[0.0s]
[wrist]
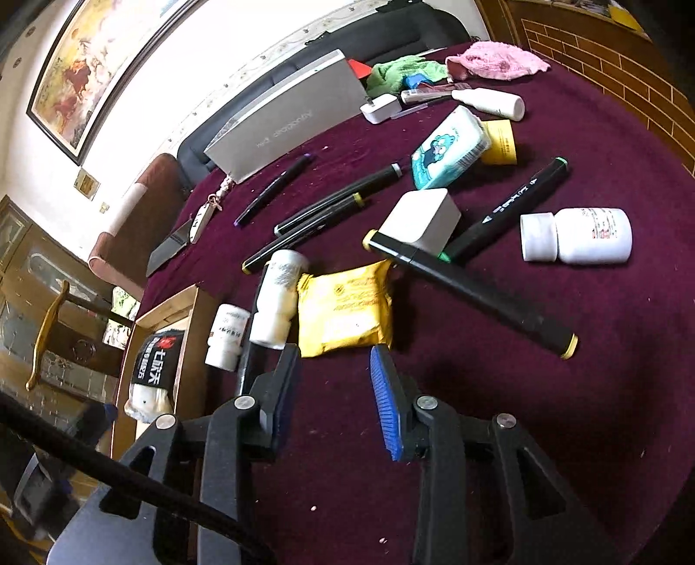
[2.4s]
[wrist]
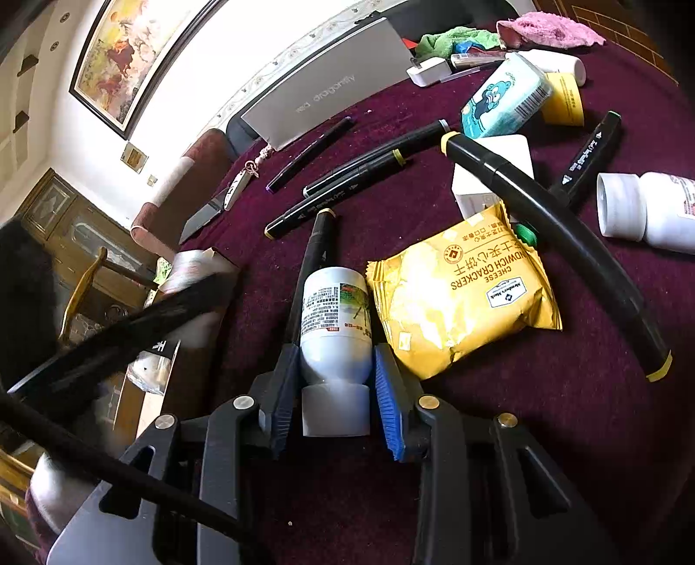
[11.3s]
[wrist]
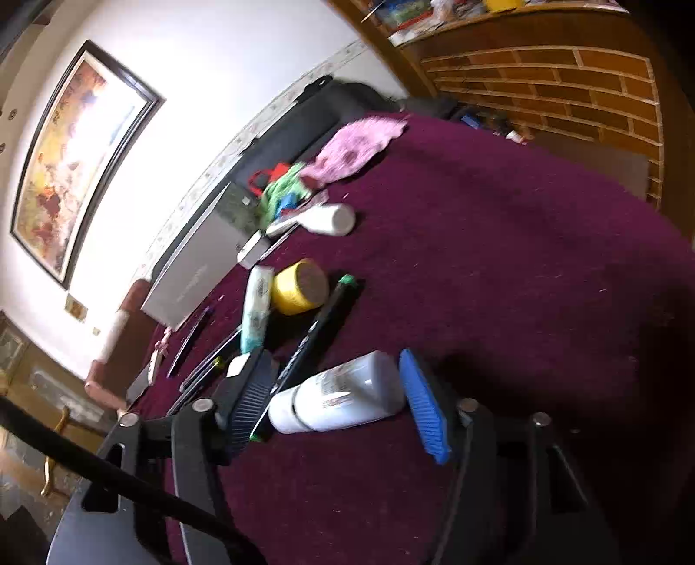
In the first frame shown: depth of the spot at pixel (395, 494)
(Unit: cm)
About 12 centimetres
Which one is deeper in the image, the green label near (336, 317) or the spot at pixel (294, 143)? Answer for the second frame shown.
The spot at pixel (294, 143)
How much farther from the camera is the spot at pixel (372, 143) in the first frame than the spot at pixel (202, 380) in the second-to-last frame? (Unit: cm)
10 centimetres
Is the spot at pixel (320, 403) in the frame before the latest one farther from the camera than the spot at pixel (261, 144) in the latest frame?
No
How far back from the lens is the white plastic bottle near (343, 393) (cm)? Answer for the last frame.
About 12 centimetres
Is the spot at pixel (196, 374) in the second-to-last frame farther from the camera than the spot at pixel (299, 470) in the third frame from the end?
Yes
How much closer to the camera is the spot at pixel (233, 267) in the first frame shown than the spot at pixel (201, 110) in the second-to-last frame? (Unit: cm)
108 centimetres
